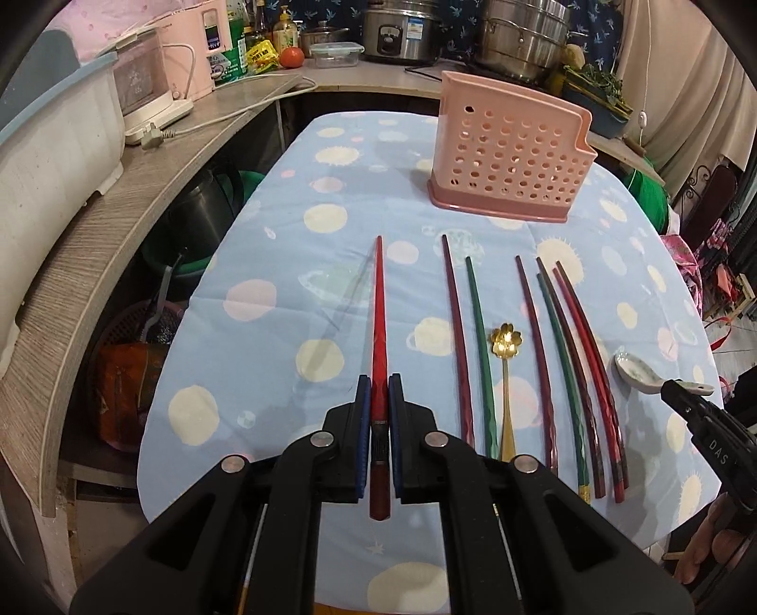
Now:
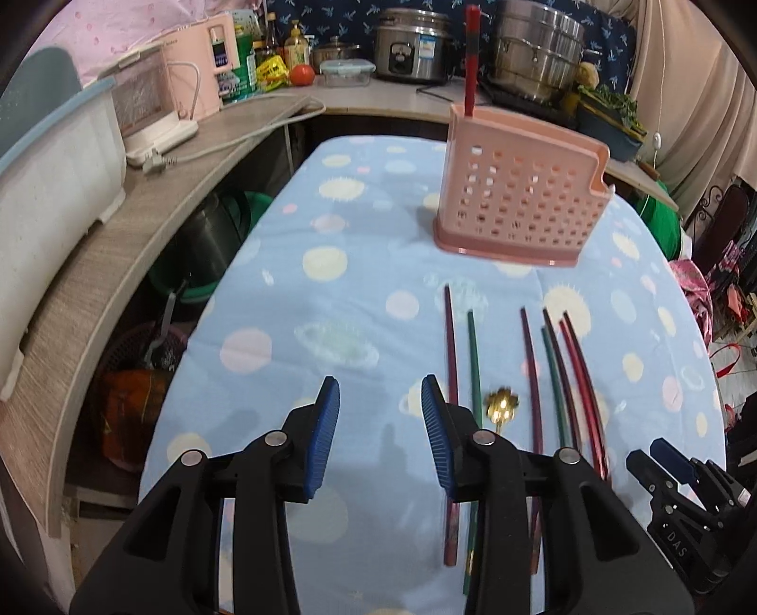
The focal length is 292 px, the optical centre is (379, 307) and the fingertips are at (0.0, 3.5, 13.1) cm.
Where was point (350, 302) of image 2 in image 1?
[352, 250]
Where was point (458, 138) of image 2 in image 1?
[451, 99]
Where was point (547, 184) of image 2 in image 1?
[535, 142]
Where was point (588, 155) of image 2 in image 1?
[572, 114]
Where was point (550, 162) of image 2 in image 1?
[538, 120]
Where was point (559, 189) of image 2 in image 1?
[547, 147]
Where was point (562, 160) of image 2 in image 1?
[549, 119]
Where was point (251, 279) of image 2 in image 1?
[254, 235]
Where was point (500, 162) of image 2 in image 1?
[491, 121]
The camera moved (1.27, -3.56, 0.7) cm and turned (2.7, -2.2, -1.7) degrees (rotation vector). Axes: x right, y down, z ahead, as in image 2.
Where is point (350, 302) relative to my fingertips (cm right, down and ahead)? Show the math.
Same point in image 1: (352, 250)
Lens distortion: small
With the camera's turn undone = (352, 250) rotated by (-2.7, 2.2, 1.7) degrees = (365, 264)
Shift in y = 264 - 302 = -38 px
Pixels from centre = 264 - 307 = -43 px
Depth = (focal length · move down - pixels from centre · move ahead) / shift = (292 · (-3.56) - (-43) · 0.7) / (-38) = (-1039.52 - (-30.1)) / (-38) = -1009.42 / (-38) = 26.6 cm
Right of the camera = (x - centre x) · depth / focal length = (350 - 379) · 26.6 / 292 = -2.6 cm
Down from the camera = (y - centre y) · depth / focal length = (302 - 307) · 26.6 / 292 = -0.5 cm
Offset = (right, down, depth) - fingertips = (-2.6, -0.5, 26.6) - (0.0, 3.5, 13.1) = (-2.6, -4.0, 13.5) cm
Between the fingers? no
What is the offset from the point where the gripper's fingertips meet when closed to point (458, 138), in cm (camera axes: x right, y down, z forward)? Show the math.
Same point in image 1: (451, 99)
Lens distortion: too large to triangulate
Depth ≈ 20.7 cm
Right of the camera ≈ 6.5 cm
Down from the camera ≈ -14.0 cm
Offset = (right, down, depth) - fingertips = (6.5, -14.0, 20.7) - (0.0, 3.5, 13.1) = (6.5, -17.5, 7.6) cm
Between the fingers? no
